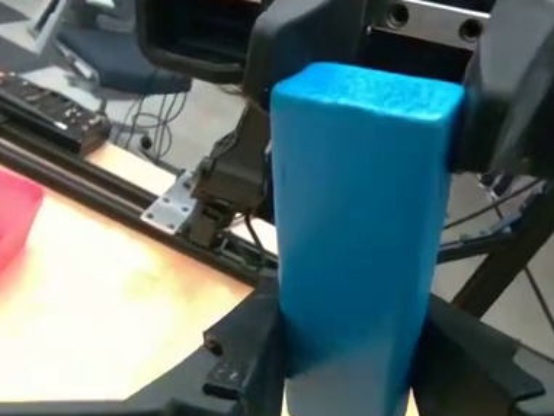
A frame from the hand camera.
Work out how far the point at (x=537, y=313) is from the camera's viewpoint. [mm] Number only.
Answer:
2674
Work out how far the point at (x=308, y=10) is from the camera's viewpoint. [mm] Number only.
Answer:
67
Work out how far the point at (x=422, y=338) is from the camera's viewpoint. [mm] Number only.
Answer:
87
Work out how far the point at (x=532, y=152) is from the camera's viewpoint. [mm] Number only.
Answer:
112
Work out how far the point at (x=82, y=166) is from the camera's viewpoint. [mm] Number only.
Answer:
691
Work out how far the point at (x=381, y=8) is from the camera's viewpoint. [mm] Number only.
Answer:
127
